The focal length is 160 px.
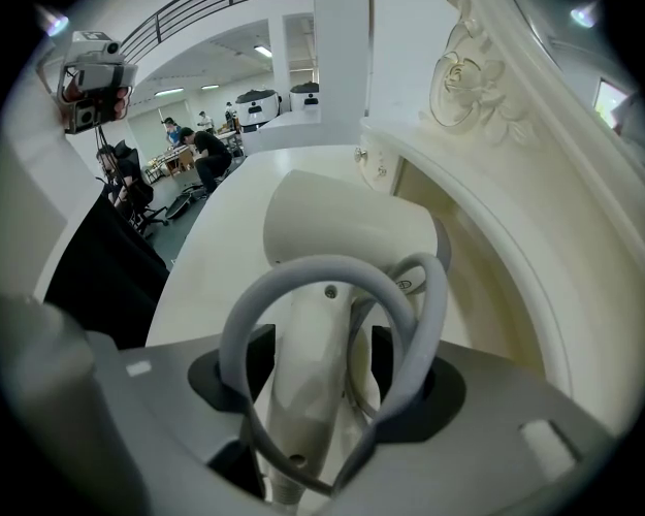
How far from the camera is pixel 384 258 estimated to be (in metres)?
0.085

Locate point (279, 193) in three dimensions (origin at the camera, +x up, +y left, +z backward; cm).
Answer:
(3.5, 2.4, -7.9)

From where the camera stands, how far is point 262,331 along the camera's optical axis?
72 millimetres

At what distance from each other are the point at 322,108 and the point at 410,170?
857 mm

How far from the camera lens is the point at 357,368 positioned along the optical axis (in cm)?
10.7

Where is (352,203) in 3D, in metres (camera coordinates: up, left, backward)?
(0.030, -0.016, -0.081)

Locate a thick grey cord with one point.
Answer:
(303, 272)

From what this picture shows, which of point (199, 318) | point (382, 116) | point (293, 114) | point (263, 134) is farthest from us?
point (293, 114)

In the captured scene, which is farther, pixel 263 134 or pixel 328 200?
pixel 263 134

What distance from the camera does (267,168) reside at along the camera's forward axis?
1.034ft

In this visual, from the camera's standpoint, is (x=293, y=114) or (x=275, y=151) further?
(x=293, y=114)

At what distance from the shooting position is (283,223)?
0.080 metres

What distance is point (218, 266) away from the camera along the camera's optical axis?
0.540ft

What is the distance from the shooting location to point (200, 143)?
1.354 metres

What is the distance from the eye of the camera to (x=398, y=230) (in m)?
0.082

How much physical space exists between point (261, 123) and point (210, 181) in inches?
38.73

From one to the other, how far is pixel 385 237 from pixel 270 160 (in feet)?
1.289

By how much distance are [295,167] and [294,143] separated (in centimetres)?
70.0
